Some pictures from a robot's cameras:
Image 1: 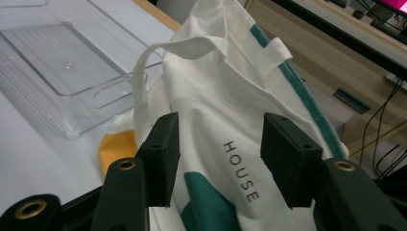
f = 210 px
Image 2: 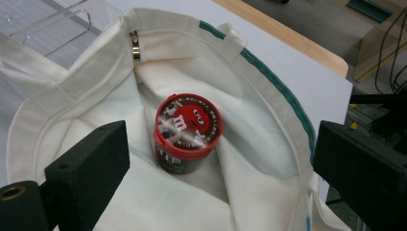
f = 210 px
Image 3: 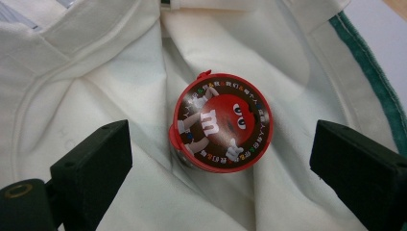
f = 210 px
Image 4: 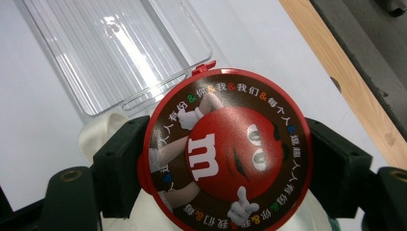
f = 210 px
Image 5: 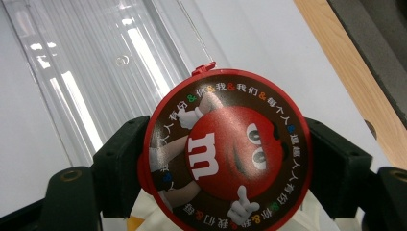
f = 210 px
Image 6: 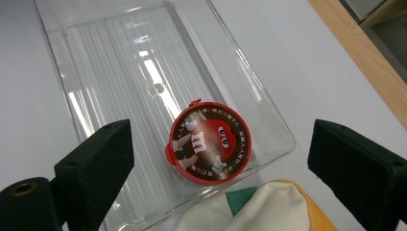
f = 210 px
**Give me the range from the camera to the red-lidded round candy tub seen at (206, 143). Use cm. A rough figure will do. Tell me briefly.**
Looks like 16 centimetres.

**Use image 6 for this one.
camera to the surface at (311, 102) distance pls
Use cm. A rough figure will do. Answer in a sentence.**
I'd say 28 centimetres.

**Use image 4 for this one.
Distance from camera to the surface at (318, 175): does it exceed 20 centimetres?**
nope

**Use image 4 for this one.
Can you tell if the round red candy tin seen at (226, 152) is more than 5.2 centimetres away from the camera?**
yep

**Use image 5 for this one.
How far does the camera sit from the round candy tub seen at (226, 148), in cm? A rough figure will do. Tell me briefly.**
8 centimetres from the camera.

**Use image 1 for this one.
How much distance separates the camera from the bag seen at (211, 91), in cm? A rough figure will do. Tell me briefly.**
Approximately 21 centimetres.

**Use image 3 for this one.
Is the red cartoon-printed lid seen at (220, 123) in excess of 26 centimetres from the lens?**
nope

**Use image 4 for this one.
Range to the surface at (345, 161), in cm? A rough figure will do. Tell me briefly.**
6 centimetres.

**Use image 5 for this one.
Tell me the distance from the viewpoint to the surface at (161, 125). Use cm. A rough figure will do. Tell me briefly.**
Depth: 8 centimetres.

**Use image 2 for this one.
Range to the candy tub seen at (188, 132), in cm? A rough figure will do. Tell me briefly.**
Depth: 19 centimetres.

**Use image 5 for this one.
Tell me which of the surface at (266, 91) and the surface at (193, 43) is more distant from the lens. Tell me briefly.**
Farther: the surface at (193, 43)

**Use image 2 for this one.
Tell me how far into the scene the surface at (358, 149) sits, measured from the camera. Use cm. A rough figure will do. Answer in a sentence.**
I'd estimate 7 centimetres.

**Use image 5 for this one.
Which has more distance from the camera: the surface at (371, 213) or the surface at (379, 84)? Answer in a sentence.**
The surface at (379, 84) lies farther out.

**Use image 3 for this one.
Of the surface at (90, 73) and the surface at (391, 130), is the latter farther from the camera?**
nope

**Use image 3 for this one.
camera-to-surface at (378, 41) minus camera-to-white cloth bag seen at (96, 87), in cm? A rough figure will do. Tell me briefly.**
Roughly 9 centimetres.

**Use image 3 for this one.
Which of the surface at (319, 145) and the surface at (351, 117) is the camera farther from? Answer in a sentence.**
I'd go with the surface at (351, 117).

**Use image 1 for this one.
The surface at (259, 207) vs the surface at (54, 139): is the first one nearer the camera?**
yep

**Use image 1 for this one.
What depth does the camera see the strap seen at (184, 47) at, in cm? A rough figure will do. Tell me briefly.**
Approximately 18 centimetres.

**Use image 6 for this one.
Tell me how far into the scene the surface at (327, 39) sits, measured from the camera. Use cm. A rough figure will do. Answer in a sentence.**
I'd estimate 33 centimetres.

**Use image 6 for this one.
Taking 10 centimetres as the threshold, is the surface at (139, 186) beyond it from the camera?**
yep

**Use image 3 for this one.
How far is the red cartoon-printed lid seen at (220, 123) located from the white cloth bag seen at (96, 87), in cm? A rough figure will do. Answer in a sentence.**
That's roughly 12 centimetres.

